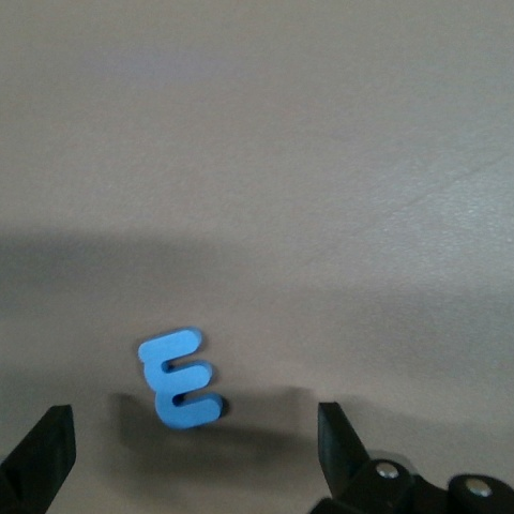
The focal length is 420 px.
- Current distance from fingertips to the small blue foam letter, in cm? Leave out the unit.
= 1.6
